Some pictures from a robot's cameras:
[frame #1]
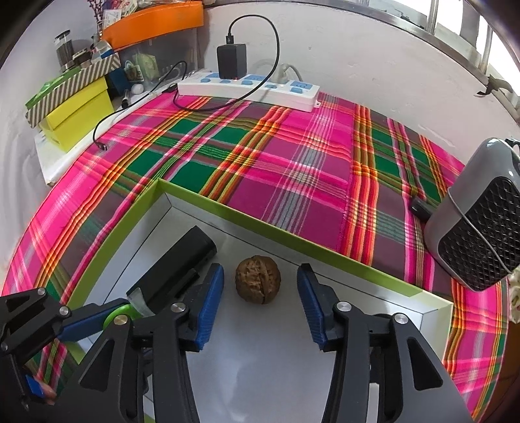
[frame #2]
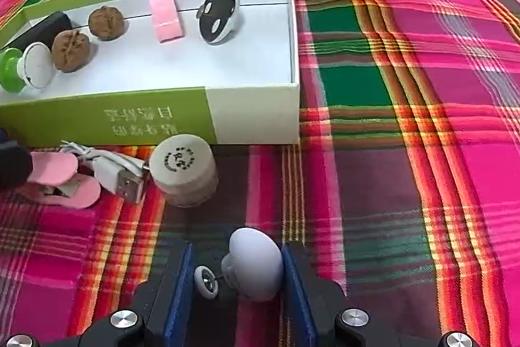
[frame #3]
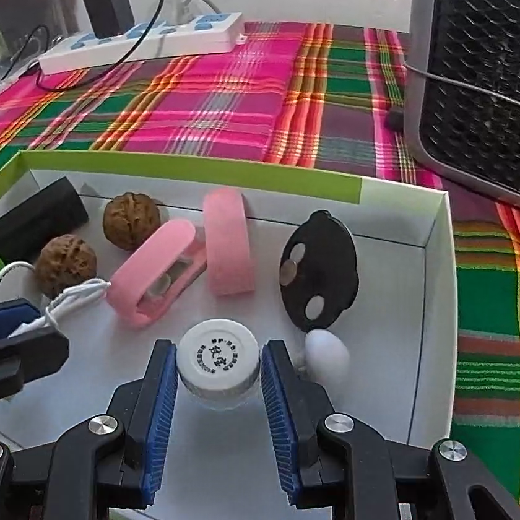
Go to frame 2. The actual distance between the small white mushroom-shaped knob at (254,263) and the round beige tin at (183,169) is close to 2 in.
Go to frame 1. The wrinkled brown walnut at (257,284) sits 4 in from the camera.
